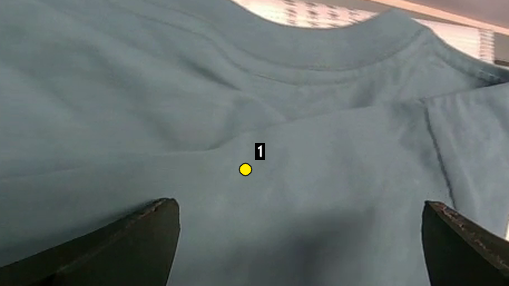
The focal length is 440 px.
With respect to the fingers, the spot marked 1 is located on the left.
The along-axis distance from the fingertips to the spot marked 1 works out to 2.9 cm.
